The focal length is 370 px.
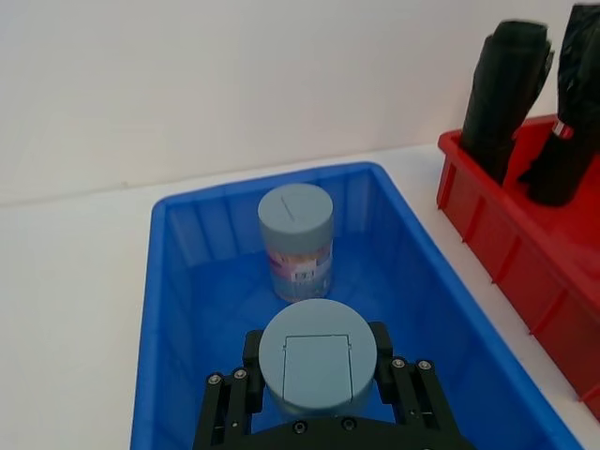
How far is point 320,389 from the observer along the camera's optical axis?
16.0 centimetres

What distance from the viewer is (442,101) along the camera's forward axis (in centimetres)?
41.9

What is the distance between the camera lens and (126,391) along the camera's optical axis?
245mm

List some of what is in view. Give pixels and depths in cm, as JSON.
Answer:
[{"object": "held jar", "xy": [317, 367], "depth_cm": 16.6}, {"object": "blue box", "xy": [173, 281], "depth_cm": 24.3}]

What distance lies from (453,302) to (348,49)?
0.262 m

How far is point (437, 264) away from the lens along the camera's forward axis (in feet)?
0.722

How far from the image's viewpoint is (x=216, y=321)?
275mm

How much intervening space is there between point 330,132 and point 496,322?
25.0cm

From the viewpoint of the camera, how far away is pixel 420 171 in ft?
1.347

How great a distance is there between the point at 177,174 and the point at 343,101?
19.7cm

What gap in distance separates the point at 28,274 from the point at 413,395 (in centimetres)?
33.0

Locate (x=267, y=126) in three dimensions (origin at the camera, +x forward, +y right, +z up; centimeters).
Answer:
(39.2, -3.6, 9.9)

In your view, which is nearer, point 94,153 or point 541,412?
point 541,412

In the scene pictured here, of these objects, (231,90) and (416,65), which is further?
(416,65)

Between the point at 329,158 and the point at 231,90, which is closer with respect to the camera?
the point at 231,90

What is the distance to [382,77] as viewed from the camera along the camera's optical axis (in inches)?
15.04

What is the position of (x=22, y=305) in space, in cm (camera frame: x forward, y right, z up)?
(29.6, -22.6, -6.9)

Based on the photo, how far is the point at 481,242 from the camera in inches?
12.04
